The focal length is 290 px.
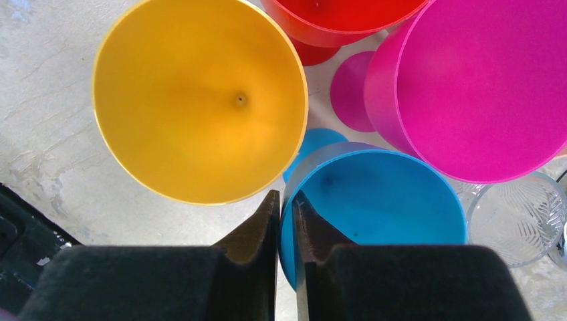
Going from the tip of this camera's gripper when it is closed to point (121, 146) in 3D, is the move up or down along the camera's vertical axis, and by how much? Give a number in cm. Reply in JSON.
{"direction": "up", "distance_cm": 2.3}

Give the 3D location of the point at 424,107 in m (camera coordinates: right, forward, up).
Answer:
(0.088, 0.188, 0.038)

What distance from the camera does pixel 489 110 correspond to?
15.3 cm

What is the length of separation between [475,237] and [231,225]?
0.846 feet

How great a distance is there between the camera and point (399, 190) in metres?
0.148

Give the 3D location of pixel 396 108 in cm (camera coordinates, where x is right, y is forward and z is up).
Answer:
(4.2, 11.4, 2.3)

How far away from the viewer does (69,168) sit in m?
0.279

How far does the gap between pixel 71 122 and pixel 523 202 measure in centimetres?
43.7

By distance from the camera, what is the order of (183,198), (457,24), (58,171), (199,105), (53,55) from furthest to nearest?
1. (58,171)
2. (53,55)
3. (199,105)
4. (457,24)
5. (183,198)

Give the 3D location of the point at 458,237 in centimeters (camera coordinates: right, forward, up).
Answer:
(7.2, 12.3, -3.1)

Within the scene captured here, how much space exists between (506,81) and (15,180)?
0.404 m

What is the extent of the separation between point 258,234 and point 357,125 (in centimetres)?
21.3

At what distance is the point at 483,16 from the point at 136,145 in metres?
0.171

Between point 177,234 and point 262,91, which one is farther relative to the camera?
point 177,234

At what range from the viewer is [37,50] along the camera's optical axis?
0.256 metres

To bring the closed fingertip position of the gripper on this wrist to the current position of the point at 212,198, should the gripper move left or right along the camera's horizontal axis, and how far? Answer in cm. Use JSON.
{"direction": "left", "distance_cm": 3.0}

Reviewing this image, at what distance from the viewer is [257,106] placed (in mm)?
206

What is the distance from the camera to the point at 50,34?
254 mm

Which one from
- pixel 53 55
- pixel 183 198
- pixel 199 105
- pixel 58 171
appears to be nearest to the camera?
pixel 183 198

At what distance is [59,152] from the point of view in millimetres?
275

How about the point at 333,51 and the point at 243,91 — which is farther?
the point at 333,51

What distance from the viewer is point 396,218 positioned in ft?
0.500

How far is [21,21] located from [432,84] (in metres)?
0.339

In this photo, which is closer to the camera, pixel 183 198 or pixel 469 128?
pixel 183 198

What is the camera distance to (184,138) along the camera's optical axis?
16.2cm

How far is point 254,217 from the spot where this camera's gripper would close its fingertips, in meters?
0.048

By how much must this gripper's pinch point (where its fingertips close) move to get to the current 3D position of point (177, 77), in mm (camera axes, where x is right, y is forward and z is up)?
(-60, 9, 63)
